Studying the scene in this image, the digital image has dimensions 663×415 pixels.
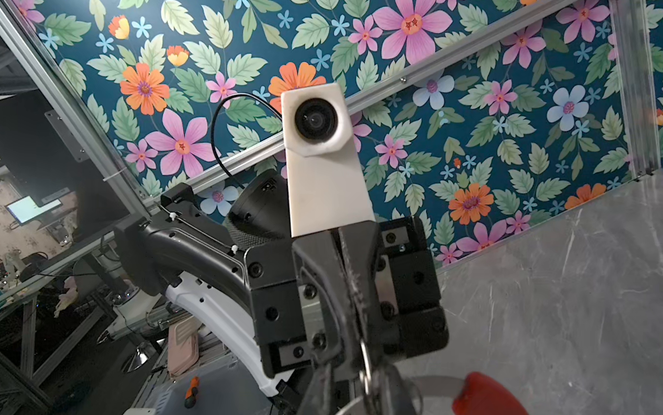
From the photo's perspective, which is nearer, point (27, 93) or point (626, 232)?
point (626, 232)

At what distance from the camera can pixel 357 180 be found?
182 mm

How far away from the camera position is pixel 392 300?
0.17 m

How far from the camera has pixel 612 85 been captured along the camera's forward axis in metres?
0.63

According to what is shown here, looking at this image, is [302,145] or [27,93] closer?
[302,145]

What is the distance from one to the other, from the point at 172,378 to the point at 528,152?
0.98 m

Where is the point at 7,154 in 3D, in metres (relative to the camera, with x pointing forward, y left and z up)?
(0.711, 0.651, 0.102)

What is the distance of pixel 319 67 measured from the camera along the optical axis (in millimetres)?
629

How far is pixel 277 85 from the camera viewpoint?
2.107 feet

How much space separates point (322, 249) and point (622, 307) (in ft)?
1.75

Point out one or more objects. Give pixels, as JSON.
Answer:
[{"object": "small silver ring", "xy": [365, 374]}]

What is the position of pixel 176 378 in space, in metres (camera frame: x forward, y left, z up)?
(0.848, 0.372, -0.389)

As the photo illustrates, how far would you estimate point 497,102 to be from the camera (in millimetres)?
650

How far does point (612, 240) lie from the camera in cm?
55.2

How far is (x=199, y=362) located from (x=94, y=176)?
488 millimetres

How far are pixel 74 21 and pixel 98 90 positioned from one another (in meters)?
0.11

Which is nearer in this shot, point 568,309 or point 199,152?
point 568,309

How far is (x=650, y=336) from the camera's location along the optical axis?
408mm
